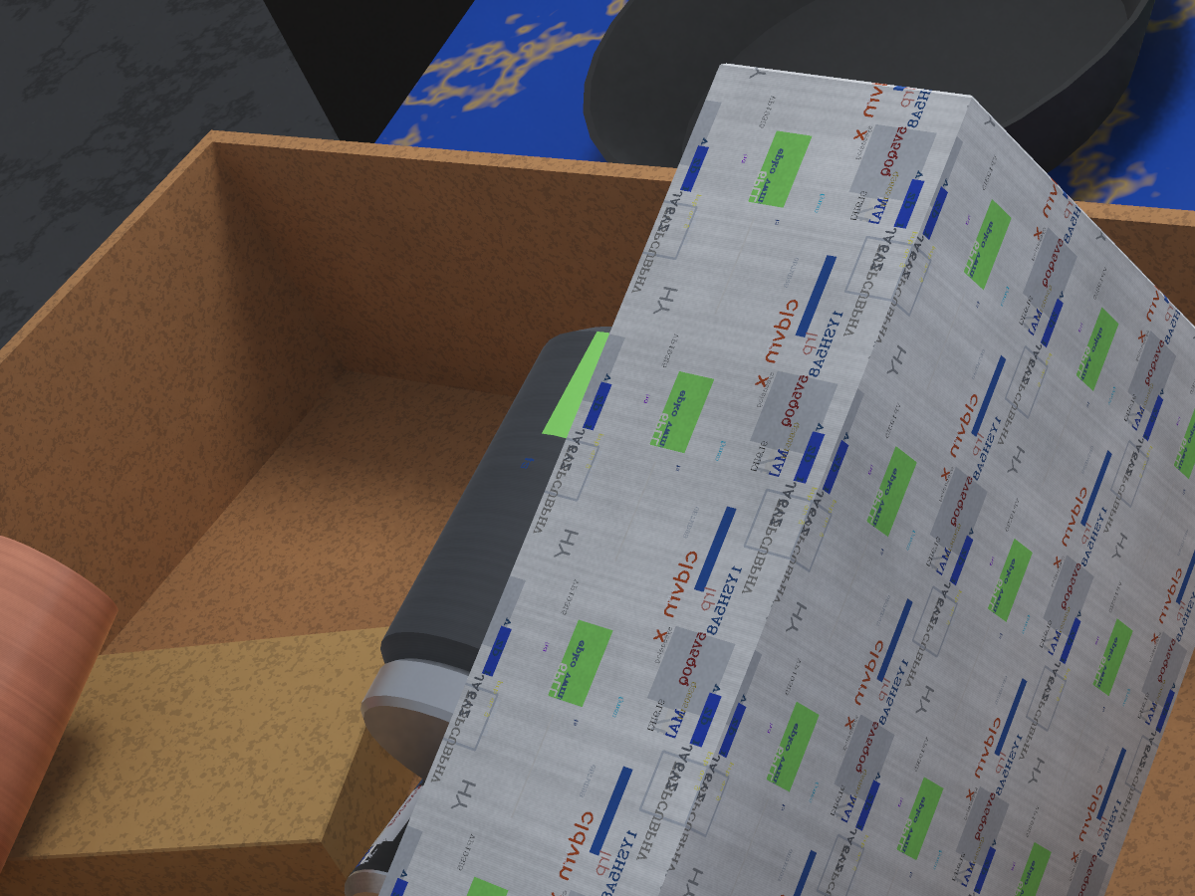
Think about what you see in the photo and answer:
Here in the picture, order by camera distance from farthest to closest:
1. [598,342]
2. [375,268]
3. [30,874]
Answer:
[375,268] > [30,874] > [598,342]

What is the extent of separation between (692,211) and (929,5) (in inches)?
23.52

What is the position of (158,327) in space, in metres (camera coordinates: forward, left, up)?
(1.015, 0.163, 0.045)

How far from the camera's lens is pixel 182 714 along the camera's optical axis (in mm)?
913

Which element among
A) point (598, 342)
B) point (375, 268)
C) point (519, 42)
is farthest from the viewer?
point (519, 42)

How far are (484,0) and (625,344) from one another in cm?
76.0

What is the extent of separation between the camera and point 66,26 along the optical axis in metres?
3.692

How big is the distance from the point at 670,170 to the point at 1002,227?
35.3 centimetres

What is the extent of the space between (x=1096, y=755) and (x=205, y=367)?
1.656 feet

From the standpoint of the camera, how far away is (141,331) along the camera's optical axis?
1009 millimetres

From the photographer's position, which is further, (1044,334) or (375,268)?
(375,268)

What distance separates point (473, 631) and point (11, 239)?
105.71 inches

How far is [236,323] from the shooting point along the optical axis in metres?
1.045

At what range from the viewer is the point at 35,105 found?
11.645 feet

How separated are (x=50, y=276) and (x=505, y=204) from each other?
91.90 inches

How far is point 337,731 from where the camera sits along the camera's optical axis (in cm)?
87.6

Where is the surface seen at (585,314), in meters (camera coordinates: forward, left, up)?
(0.967, 0.004, 0.047)

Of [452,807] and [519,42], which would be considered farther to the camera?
[519,42]

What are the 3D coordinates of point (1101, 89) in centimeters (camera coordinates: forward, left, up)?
(99.9, -18.5, 13.1)

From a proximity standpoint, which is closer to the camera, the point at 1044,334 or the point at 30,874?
the point at 1044,334

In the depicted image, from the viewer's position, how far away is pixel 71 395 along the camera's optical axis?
0.988 meters

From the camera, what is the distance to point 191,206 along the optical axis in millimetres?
1020

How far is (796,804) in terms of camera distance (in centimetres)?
52.7
